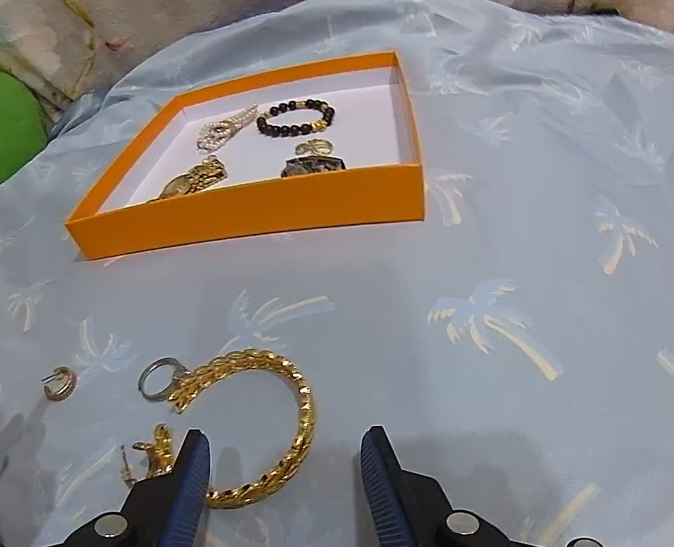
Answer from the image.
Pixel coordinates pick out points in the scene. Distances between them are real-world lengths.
(1) How far would I have to move to get from pixel <629, 437> to pixel <317, 460> in a straight line? Write numbers in words.
Solution: ten centimetres
(2) Find the depth of pixel <495, 236>. Write numbers in words.
Solution: nineteen centimetres
(3) Find which of pixel <318, 44> and pixel <383, 245> lies farther from the camera.
Solution: pixel <318, 44>
(4) Estimate how far from the lens pixel <53, 372> is. Write numbers in words.
Solution: seventeen centimetres
(5) How much further from the lens than pixel <629, 437> is pixel <331, 30>? Write numbers in words.
Solution: twenty-seven centimetres
(6) Estimate the distance between the camera and pixel <317, 460>. Write numbers in words.
Solution: thirteen centimetres
(7) how far between pixel <318, 44> and pixel <383, 245>
Write numbers in words.
Solution: twenty-eight centimetres
